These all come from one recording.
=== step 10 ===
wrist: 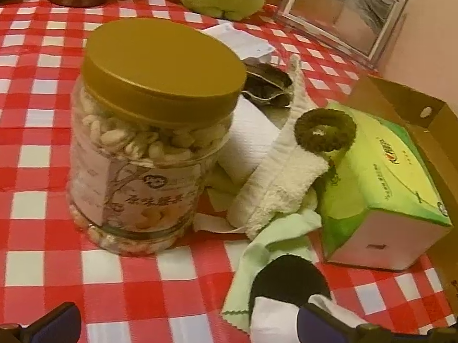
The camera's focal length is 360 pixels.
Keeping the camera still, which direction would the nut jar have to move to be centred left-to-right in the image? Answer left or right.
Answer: Right.
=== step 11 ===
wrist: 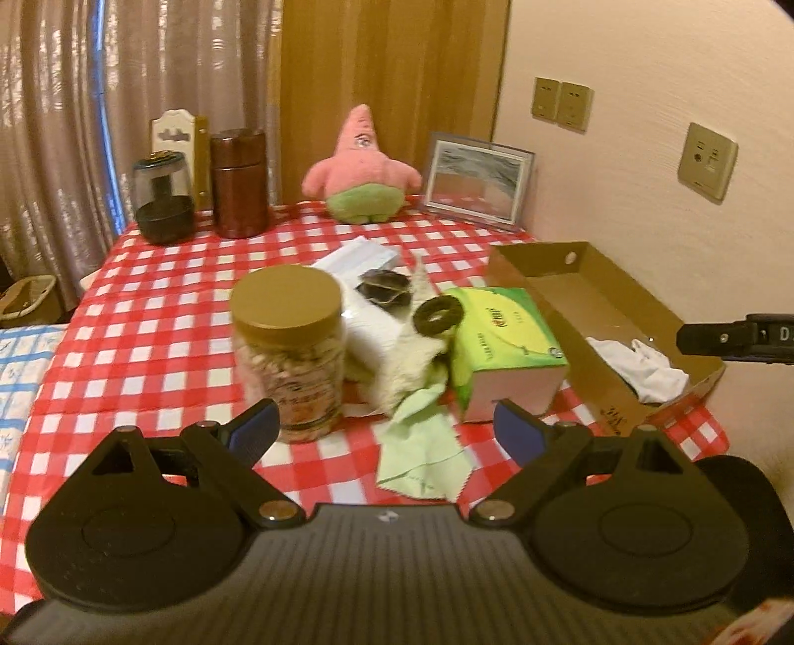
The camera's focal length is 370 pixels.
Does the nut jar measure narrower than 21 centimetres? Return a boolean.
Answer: True
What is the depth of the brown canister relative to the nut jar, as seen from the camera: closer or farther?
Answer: Farther.
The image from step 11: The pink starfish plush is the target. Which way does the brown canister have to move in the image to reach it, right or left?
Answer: Right.
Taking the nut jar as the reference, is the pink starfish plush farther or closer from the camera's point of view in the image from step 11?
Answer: Farther.
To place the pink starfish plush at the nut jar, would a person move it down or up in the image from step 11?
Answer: Down.
